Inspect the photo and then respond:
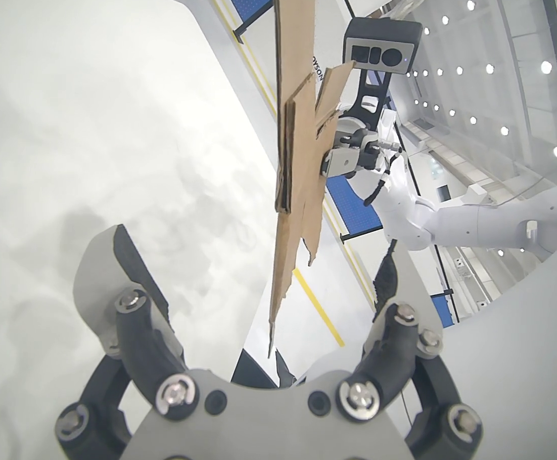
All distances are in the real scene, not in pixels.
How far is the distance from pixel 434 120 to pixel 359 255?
497.6 cm

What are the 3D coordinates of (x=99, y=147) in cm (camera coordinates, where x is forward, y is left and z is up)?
(26.7, 20.7, 9.6)

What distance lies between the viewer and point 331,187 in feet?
10.43

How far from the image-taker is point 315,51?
2.46 meters

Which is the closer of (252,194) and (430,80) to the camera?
(252,194)

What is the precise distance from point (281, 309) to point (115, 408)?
1627 mm

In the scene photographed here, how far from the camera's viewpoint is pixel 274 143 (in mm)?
2596

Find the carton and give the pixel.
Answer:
(297, 163)

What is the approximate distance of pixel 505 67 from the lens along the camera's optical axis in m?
4.31

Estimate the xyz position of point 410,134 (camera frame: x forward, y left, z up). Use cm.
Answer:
(618.0, -336.6, 244.0)

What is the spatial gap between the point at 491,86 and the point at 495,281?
3938 mm

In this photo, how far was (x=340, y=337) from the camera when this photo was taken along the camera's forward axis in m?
2.30

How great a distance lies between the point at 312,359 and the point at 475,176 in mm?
6095

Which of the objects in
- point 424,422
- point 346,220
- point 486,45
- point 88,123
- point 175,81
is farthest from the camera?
point 486,45

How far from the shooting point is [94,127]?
26.8 cm

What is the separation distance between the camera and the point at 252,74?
269.1cm

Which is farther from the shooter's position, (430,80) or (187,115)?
(430,80)

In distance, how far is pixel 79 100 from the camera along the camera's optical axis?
25.8 centimetres
